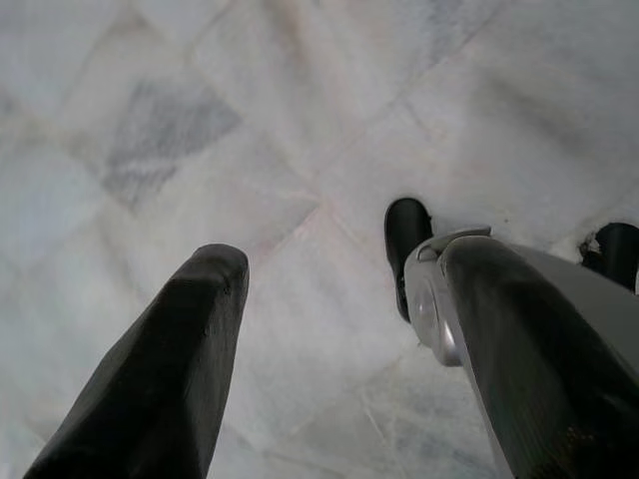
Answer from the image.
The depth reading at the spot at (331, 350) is sixty-five centimetres.
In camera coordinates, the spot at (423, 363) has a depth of sixty-three centimetres.
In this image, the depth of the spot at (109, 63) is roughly sixty-two centimetres.
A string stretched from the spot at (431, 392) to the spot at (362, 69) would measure fifty centimetres.
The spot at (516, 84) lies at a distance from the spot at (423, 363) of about forty-three centimetres.
